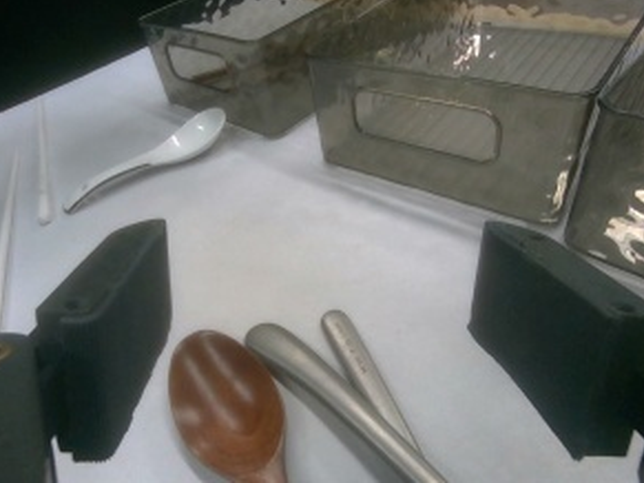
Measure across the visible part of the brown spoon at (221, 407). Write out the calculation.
True size ≈ 4.3 cm
Endpoints: (172, 409), (282, 405)
Apparent size = √((282 − 172)² + (409 − 405)²) = 110 px
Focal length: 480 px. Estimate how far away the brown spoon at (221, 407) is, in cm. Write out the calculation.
Depth = focal length × true size ÷ apparent size = 480 × 4.3 ÷ 110 = 18.8 cm
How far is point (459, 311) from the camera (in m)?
0.220
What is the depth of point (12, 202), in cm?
36.1
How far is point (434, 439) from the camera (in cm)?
18.0
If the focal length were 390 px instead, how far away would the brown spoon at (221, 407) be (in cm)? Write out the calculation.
Depth = focal length × true size ÷ apparent size = 390 × 4.3 ÷ 110 = 15.2 cm
